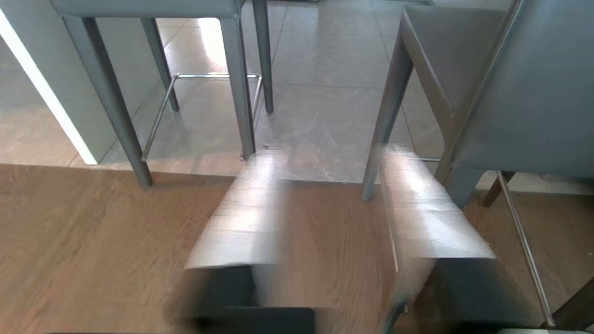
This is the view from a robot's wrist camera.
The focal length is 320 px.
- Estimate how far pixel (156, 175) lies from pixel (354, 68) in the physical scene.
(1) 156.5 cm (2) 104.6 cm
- 2
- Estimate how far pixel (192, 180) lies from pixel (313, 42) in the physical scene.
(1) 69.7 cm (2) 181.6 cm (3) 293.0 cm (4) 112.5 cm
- 4
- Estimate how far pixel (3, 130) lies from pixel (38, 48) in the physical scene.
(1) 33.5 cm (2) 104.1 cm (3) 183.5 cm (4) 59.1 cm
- 4
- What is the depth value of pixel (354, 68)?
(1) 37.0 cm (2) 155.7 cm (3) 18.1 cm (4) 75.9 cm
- 2
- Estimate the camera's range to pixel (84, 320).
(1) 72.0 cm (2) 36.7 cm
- 1
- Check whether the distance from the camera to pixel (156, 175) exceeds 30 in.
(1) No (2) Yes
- 2
